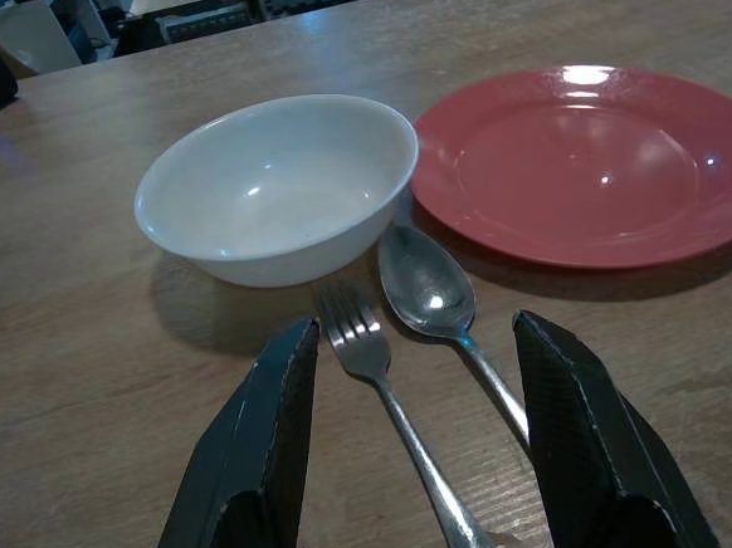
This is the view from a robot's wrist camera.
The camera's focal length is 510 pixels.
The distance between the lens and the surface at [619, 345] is 22.1 cm.
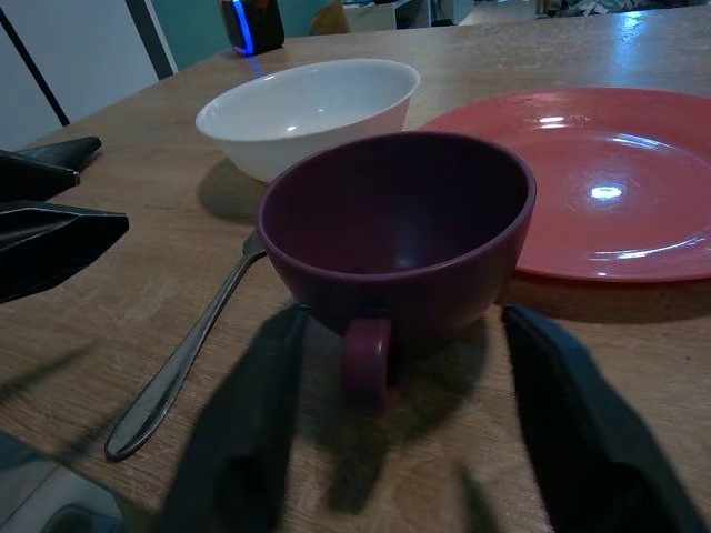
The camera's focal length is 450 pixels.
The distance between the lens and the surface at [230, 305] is 21.5 cm.
